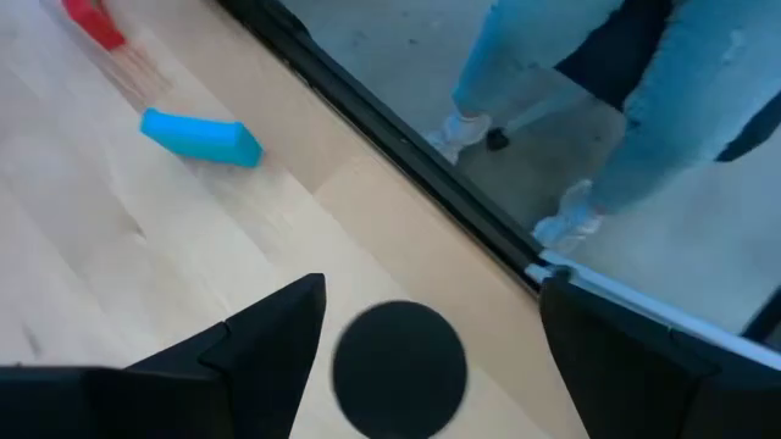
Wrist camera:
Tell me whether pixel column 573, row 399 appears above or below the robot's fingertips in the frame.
Below.
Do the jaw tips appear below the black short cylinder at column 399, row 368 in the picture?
No.
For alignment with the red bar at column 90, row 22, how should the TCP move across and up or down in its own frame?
21.9 centimeters left, 9.4 centimeters up.
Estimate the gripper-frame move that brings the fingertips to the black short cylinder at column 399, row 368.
0.8 centimeters left, 3.4 centimeters down, 0.9 centimeters forward.
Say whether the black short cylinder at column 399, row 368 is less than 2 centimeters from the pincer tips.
No.
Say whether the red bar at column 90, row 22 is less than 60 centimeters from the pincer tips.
Yes.
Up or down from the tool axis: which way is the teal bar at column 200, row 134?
Up.
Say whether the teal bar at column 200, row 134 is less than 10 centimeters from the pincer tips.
No.
